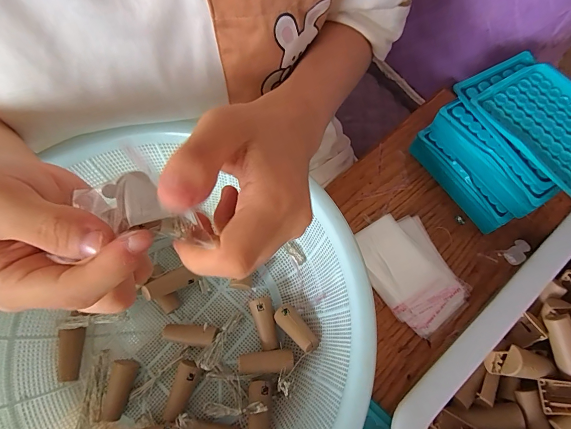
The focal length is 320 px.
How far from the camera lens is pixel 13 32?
7.65 inches

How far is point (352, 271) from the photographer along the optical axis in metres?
0.240

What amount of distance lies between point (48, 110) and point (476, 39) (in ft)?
1.507

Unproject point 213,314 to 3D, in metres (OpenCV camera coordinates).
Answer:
(-0.073, 0.105, 0.335)

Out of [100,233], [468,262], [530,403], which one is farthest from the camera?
[468,262]

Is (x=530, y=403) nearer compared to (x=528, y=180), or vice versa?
(x=530, y=403)

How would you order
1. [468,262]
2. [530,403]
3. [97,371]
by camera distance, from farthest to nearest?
1. [468,262]
2. [97,371]
3. [530,403]

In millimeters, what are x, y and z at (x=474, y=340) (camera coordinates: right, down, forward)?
(130, 87, 209)

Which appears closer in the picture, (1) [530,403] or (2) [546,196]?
(1) [530,403]

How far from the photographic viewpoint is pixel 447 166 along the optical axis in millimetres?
350

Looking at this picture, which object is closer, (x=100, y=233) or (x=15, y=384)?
(x=100, y=233)

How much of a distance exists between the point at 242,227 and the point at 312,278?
0.184 meters

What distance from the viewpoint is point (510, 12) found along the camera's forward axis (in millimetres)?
362

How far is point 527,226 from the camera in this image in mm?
353

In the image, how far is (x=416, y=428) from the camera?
18.6 centimetres

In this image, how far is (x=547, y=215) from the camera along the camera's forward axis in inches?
14.20

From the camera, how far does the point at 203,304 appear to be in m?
0.338

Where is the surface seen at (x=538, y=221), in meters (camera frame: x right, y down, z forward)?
(0.294, 0.009, 0.357)

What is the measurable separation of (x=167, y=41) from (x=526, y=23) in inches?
15.11

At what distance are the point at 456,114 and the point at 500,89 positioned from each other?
0.045m

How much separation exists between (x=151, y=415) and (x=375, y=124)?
478 millimetres

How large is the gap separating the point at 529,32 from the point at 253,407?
0.484 meters

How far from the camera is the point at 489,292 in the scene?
33.3cm
